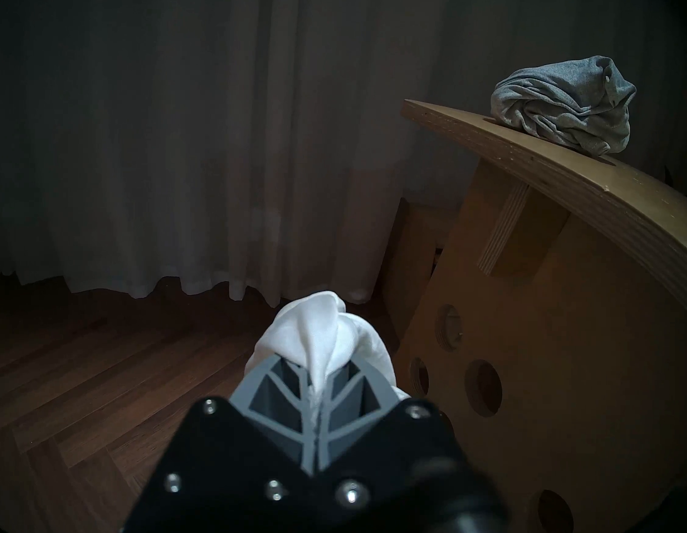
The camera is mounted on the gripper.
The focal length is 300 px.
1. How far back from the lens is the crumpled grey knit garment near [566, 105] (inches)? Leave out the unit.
9.1
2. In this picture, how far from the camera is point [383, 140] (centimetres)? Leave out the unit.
88.3
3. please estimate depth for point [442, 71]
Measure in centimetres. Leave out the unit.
82.1
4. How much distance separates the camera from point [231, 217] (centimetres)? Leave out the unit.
90.6
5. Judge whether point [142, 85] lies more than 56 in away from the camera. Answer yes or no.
no
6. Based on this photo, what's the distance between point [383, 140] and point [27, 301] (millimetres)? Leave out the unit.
1361
